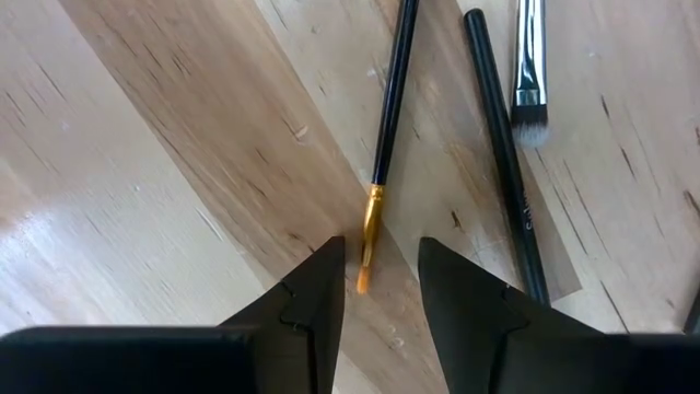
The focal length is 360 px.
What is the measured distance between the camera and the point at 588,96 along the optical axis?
8.3 cm

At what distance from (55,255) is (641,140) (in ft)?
0.53

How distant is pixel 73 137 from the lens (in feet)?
0.30

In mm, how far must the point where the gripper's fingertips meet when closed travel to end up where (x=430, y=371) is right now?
39

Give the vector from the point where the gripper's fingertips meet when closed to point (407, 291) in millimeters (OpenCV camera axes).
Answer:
(6, 8, -5)

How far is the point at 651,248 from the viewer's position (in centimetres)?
9.6

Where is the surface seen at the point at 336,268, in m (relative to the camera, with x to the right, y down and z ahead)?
(-0.004, 0.017, 0.086)

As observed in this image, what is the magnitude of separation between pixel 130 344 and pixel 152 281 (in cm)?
8.0

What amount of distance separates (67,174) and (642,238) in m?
0.16

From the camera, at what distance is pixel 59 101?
0.286 ft

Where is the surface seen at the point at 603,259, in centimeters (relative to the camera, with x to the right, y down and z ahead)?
(7.0, 1.7, 9.8)

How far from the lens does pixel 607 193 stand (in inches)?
3.59

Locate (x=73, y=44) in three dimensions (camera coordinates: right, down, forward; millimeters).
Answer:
(-66, -37, 83)

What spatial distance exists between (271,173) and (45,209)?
0.06m

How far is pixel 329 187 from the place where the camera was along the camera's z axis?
0.10 metres

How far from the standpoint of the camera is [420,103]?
87 mm

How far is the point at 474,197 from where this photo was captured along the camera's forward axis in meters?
0.09

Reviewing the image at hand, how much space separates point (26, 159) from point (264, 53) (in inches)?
2.73

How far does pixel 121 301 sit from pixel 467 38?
12.1cm

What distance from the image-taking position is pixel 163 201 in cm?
9.6

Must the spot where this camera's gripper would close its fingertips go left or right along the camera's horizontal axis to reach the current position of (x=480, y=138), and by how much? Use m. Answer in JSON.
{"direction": "right", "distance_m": 0.022}

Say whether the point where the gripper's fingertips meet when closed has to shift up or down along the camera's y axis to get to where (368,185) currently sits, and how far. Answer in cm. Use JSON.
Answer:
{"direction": "up", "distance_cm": 2.3}
